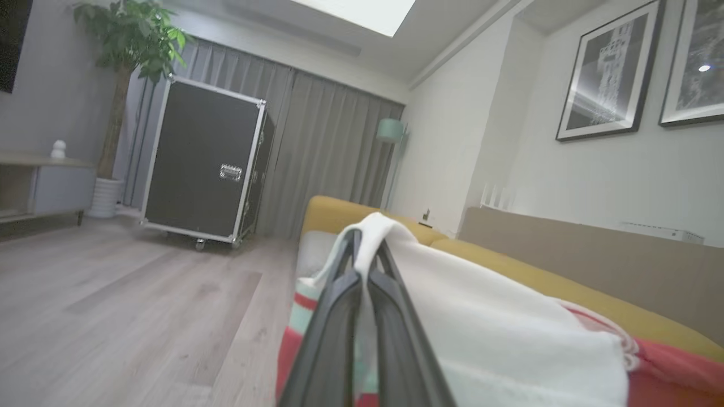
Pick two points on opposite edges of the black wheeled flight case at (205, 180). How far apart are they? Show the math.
Real size ≈ 117.7 cm
Opposite edges: (194, 237), (224, 89)
Size in the image = √((224 − 194)² + (237 − 89)²) = 151 px
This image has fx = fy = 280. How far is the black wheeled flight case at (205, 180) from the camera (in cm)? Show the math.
Depth = focal length × real size / size in the image = 280 × 117.7 / 151 = 218.3 cm
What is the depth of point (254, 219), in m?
3.041
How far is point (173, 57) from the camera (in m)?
2.603
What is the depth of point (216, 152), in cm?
213.9
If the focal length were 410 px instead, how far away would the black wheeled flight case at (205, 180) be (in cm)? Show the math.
Depth = focal length × real size / size in the image = 410 × 117.7 / 151 = 319.6 cm
